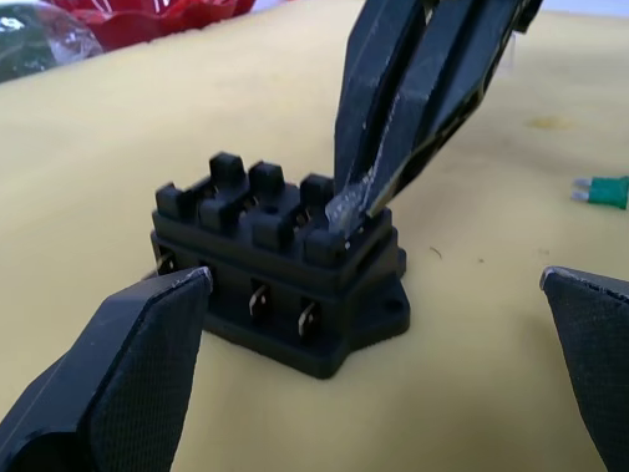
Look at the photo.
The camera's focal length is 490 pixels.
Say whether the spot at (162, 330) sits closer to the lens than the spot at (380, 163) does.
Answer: Yes.
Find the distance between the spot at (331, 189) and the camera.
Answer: Along the camera's viewing axis, the spot at (331, 189) is 13.3 centimeters out.
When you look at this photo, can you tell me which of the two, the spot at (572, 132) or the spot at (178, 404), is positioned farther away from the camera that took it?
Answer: Of the pair the spot at (572, 132) and the spot at (178, 404), the one farther out is the spot at (572, 132).
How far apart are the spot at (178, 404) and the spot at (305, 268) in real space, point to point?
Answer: A string stretched from the spot at (178, 404) to the spot at (305, 268) would measure 4.7 centimeters.
